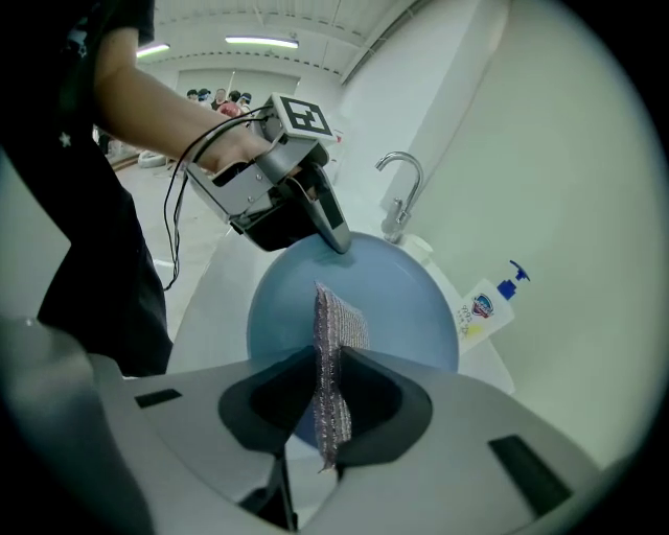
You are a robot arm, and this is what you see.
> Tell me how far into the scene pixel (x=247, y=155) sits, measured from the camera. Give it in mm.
117 mm.
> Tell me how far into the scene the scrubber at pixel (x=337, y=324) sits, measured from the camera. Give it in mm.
112 mm.
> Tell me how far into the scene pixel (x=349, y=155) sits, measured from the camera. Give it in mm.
1180 mm.
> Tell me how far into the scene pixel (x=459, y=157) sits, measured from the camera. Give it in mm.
442 mm.
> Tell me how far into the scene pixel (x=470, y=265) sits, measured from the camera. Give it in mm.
401 mm.
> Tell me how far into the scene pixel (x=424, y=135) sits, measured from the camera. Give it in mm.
477 mm.
